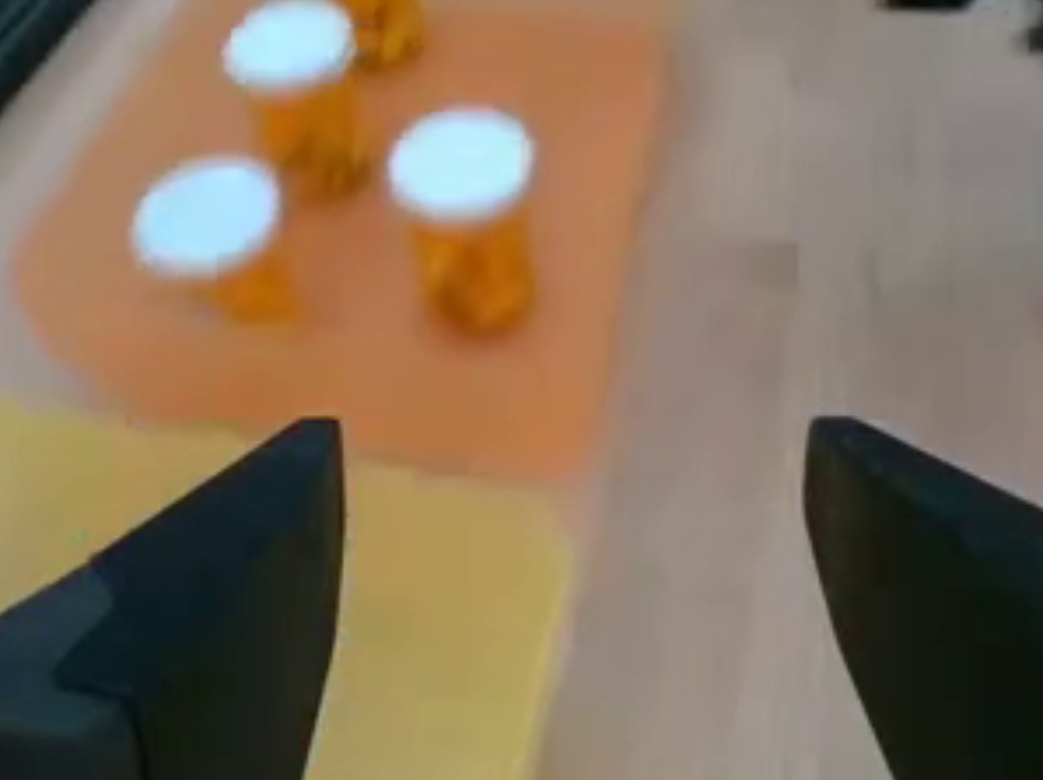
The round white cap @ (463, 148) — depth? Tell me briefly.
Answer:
Roughly 14.1 in.
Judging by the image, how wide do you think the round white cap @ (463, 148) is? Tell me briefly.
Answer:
Close to 1.7 in.
